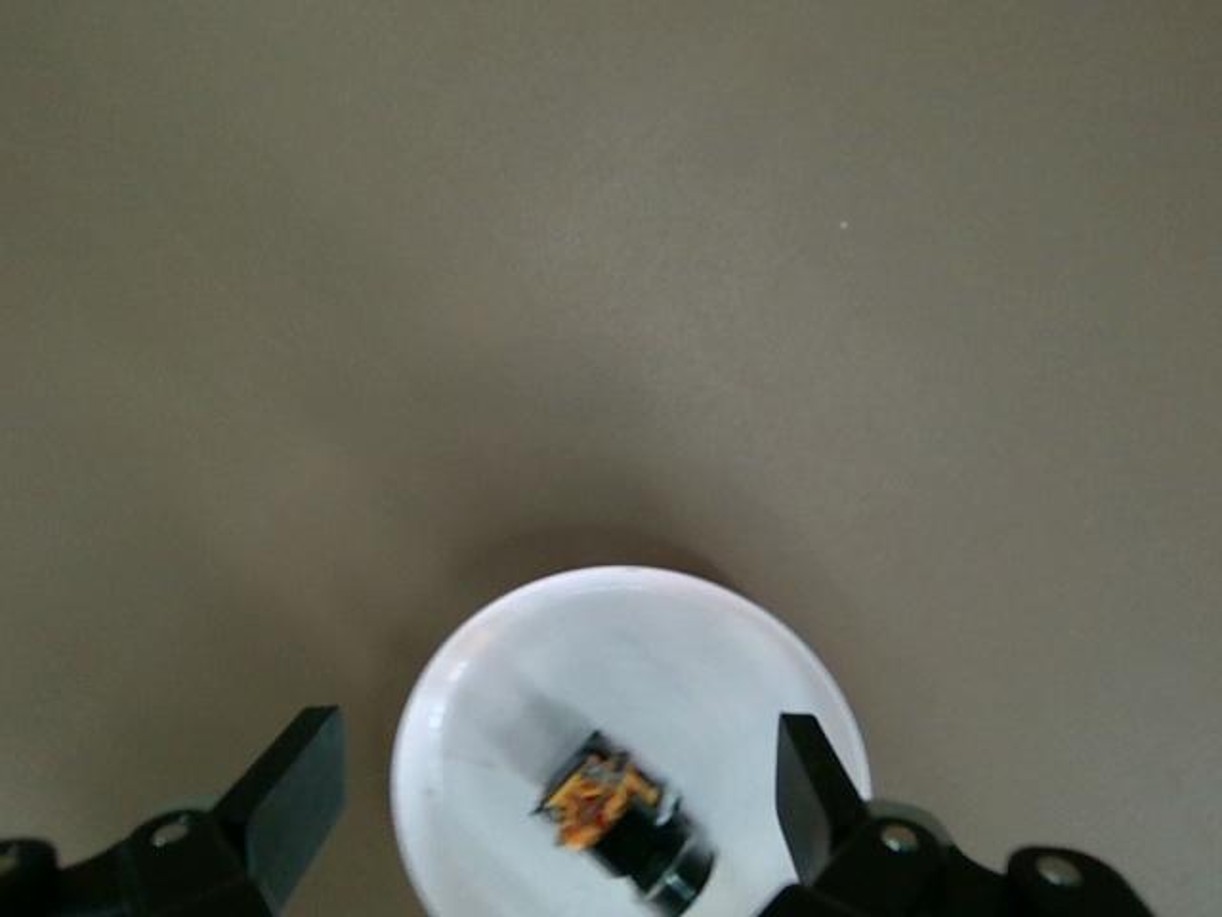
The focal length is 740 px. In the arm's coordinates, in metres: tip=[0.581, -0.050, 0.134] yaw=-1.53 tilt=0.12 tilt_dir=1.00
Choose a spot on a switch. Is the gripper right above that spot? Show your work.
Switch: pixel (621, 826)
Going straight down, the gripper lands at: (616, 598)
Offset right in the image ~ 0.004 m
Offset up in the image ~ -0.078 m
Image right, in the arm's axes = (cos(yaw), sin(yaw)) = (cos(-1.53), sin(-1.53)) = (0.041, -0.999)
Image up, in the arm's axes = (-sin(yaw), cos(yaw)) = (0.999, 0.041)
Move = offset right * image right + offset up * image up = 0.004 * (0.041, -0.999) + (-0.078) * (0.999, 0.041) = (-0.078, -0.007) m
New position = tip + move = (0.581, -0.050) + (-0.078, -0.007) = (0.503, -0.057) m
Length of the move = sqrt((-0.078)**2 + (-0.007)**2) = 0.078 m
Lined up (within 0.02 m)? 0.078 >= 0.02, so no
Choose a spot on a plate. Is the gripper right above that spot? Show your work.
Plate: pixel (629, 648)
Going straight down, the gripper lands at: (616, 598)
Offset right in the image ~ 0.005 m
Offset up in the image ~ -0.020 m
Image right, in the arm's axes = (cos(yaw), sin(yaw)) = (cos(-1.53), sin(-1.53)) = (0.041, -0.999)
Image up, in the arm's axes = (-sin(yaw), cos(yaw)) = (0.999, 0.041)
Move = offset right * image right + offset up * image up = 0.005 * (0.041, -0.999) + (-0.020) * (0.999, 0.041) = (-0.020, -0.006) m
New position = tip + move = (0.581, -0.050) + (-0.020, -0.006) = (0.561, -0.056) m
Length of the move = sqrt((-0.020)**2 + (-0.006)**2) = 0.021 m
Lined up (within 0.02 m)? 0.021 >= 0.02, so no
